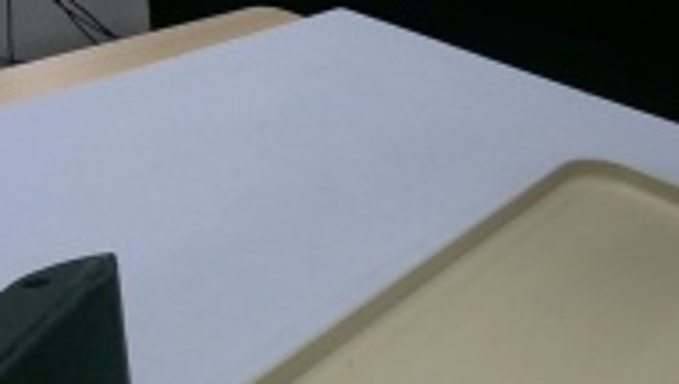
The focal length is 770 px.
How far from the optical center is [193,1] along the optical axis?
1.456 m

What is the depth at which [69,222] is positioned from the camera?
1.330 ft

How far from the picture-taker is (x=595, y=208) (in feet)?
1.478

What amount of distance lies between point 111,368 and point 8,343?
0.062 ft

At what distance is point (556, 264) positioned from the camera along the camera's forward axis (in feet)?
1.302

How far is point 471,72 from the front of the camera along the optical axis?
2.113 feet

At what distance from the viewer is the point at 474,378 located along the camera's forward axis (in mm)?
319

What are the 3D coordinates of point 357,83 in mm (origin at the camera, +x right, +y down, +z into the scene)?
(15, -83, 604)

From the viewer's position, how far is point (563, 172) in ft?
1.549

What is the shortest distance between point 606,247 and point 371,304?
0.490ft

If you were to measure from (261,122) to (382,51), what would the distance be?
0.593 feet

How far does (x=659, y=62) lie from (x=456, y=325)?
70.5cm

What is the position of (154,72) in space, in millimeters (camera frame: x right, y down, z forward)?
(-136, -87, 586)

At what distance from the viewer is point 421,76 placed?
2.050 feet

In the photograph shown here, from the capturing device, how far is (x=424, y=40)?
0.700 meters

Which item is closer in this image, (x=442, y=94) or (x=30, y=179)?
(x=30, y=179)

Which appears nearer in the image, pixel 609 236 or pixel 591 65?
pixel 609 236

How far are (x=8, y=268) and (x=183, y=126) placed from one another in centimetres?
17.3

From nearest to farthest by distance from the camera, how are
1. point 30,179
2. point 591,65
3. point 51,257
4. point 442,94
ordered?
1. point 51,257
2. point 30,179
3. point 442,94
4. point 591,65

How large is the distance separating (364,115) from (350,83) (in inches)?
2.32

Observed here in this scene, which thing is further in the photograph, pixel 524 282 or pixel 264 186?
pixel 264 186

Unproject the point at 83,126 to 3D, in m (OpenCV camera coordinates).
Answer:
(-0.161, -0.041, 0.500)

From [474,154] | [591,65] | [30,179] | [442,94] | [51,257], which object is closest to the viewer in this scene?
[51,257]
